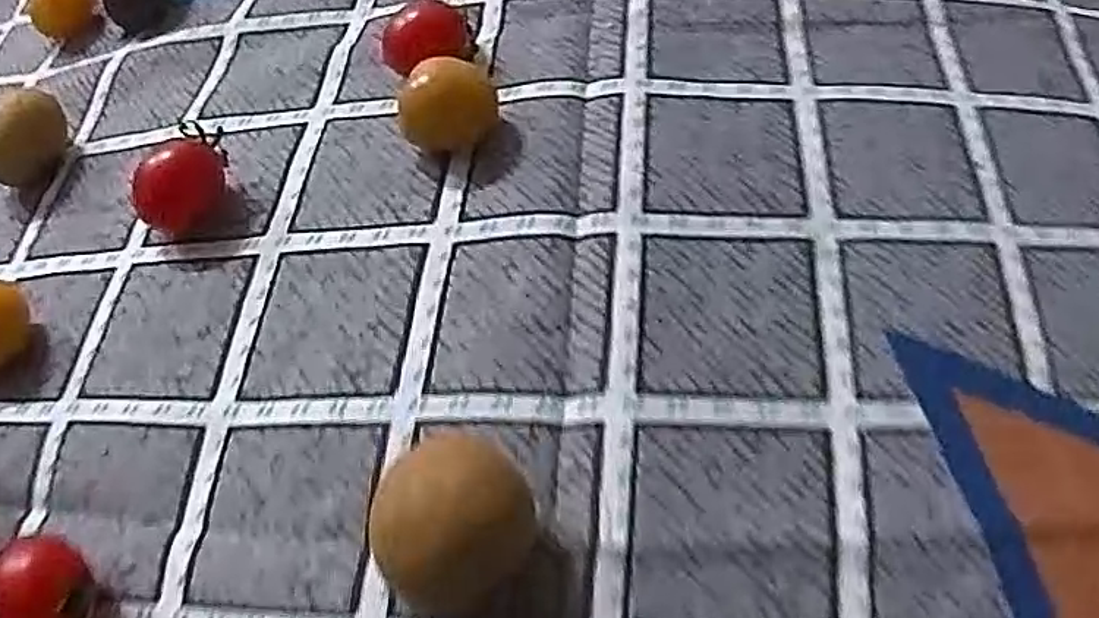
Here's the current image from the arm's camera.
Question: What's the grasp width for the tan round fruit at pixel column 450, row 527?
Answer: Somewhere near 2.6 centimetres.

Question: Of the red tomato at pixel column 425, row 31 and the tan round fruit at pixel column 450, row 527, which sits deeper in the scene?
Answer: The farther one is the red tomato.

